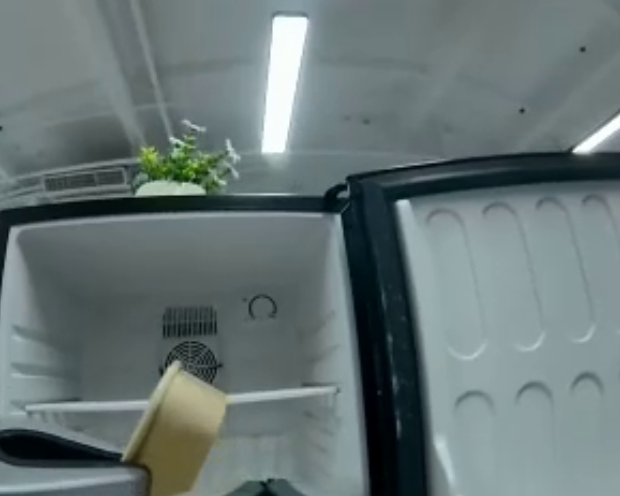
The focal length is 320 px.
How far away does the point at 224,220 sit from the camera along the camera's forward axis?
0.35m

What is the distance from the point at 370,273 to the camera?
1.029ft

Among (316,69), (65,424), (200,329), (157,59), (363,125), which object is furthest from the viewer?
(363,125)

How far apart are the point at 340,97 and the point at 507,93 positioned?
1800mm

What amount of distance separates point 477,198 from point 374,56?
10.132 feet

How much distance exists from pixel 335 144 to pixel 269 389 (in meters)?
3.75

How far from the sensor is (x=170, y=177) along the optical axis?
458 millimetres

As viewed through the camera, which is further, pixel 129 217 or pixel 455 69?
pixel 455 69

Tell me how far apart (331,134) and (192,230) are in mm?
3630

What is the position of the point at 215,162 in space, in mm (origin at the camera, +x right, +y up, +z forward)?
(-140, 134, 488)

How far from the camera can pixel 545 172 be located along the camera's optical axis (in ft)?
1.05

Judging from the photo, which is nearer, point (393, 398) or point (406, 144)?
point (393, 398)

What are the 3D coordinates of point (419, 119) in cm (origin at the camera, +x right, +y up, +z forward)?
(122.5, 146.7, 364.8)

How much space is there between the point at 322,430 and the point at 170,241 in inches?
12.13

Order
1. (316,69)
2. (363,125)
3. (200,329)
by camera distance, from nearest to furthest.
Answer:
(200,329), (316,69), (363,125)

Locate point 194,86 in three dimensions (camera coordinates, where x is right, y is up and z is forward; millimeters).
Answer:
(-993, 1488, 2789)

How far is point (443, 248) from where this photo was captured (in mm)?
316

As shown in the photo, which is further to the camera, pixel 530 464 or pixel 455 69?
pixel 455 69

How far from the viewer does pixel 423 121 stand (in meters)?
3.67

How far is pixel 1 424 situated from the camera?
0.400ft

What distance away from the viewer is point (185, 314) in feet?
1.59

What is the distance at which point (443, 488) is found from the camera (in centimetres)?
21.5

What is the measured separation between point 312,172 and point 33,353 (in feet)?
11.71
